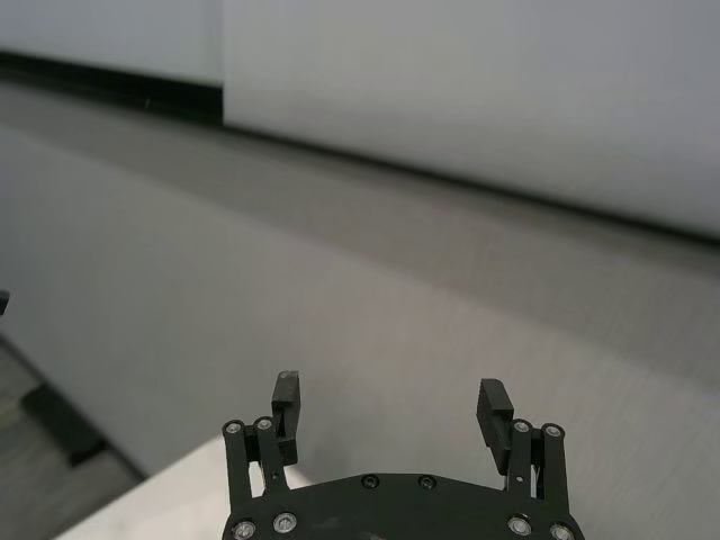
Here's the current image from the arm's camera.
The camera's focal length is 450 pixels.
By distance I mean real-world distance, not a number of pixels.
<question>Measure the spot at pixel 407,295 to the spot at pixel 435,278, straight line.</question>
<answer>43 mm</answer>
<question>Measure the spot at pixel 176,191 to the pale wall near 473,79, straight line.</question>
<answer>462 mm</answer>
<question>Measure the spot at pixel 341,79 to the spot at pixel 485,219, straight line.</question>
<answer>205 mm</answer>
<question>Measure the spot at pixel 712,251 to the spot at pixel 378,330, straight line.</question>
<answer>343 mm</answer>
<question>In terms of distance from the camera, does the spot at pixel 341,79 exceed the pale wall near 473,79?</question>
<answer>yes</answer>
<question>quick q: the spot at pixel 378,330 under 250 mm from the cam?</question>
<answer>no</answer>
